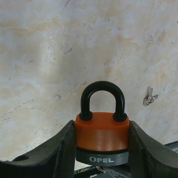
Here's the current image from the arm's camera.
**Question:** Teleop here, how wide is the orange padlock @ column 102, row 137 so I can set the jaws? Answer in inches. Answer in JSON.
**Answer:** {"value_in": 1.6}

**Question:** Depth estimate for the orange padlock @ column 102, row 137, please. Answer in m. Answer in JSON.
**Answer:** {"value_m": 0.130}

